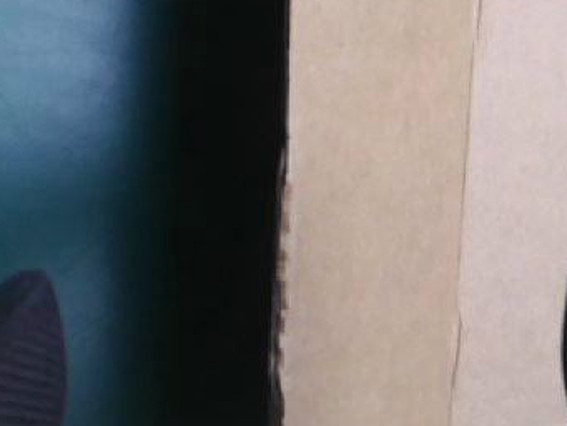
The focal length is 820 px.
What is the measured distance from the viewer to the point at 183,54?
192 mm

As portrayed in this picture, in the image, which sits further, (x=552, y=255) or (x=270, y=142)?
(x=552, y=255)

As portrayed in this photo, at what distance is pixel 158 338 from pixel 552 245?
132mm

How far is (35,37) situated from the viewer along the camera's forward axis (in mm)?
176

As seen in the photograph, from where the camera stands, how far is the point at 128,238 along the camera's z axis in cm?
19.4

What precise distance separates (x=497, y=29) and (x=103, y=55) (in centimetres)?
11.8

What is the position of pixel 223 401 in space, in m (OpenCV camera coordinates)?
(-0.015, 0.046, 0.213)

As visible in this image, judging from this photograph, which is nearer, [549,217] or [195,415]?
[195,415]

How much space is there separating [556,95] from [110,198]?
143 mm

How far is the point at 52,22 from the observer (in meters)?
0.18

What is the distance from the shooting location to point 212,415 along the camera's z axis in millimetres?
212

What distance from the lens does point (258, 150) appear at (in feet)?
0.68

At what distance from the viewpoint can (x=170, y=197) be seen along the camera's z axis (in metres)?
0.20

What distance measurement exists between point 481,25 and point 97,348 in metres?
0.14

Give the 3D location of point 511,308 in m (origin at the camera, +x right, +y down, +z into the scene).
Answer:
(0.071, 0.029, 0.260)

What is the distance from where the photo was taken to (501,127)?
0.24m

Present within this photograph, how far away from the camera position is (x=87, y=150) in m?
0.19

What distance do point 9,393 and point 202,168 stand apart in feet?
0.33

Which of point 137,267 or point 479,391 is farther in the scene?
point 479,391

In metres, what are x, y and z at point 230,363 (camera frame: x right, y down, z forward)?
(-0.013, 0.037, 0.212)
